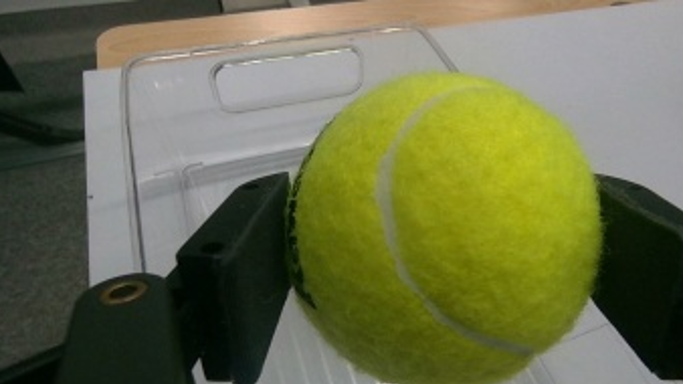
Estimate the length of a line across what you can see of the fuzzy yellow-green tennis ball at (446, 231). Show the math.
True size ≈ 6.6 cm
Edge pixels: (289, 231), (601, 231)
Size in the image = 601 - 289 = 312 px
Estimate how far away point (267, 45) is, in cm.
23.5
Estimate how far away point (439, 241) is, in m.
0.078
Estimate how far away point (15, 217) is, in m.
0.986
